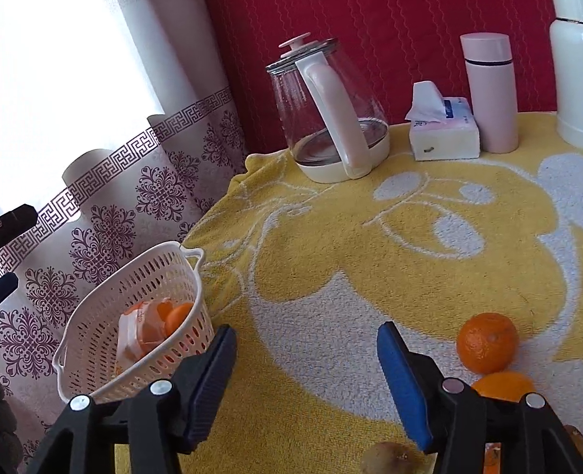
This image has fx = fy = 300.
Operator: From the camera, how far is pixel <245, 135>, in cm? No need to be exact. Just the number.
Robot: 96
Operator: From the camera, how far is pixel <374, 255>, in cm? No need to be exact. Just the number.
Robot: 26
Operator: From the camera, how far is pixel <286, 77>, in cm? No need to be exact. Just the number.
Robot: 35
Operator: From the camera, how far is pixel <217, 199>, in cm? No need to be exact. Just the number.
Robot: 82
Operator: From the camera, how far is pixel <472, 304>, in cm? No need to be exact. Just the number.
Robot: 18
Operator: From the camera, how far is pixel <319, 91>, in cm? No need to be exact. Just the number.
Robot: 29
